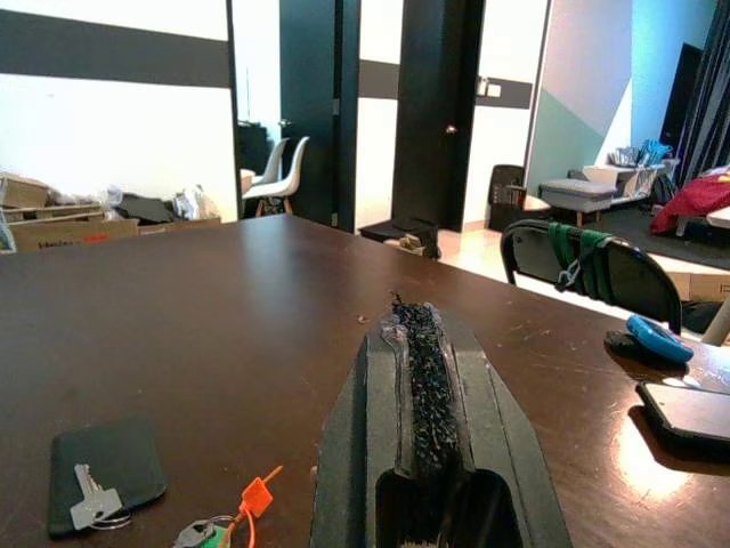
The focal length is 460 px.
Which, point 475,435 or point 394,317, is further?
point 394,317

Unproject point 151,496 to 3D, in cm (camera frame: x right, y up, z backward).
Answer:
(-13.7, -14.3, -29.4)

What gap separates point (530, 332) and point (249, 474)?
1.159ft

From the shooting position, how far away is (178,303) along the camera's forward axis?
594 millimetres

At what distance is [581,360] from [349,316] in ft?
0.849

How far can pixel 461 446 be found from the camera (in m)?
0.070

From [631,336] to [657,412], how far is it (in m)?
0.158

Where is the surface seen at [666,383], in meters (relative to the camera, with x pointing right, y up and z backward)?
(0.284, -0.106, -0.437)

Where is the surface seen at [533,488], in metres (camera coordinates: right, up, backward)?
(0.024, -0.031, -0.066)

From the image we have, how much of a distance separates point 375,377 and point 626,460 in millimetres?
343

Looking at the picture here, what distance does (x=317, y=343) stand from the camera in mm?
498

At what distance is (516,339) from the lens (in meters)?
0.518

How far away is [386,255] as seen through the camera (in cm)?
81.1

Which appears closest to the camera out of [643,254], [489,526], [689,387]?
[489,526]

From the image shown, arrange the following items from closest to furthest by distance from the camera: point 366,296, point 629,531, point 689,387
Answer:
point 629,531 < point 689,387 < point 366,296

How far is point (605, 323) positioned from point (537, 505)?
566 millimetres

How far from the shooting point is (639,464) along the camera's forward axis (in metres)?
0.334

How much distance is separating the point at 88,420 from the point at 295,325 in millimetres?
226

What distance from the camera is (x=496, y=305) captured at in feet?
2.002

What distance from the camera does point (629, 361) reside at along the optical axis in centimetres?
47.4

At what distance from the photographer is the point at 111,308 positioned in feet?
1.872

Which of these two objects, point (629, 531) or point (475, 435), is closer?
point (475, 435)

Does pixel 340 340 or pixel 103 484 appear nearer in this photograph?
pixel 103 484
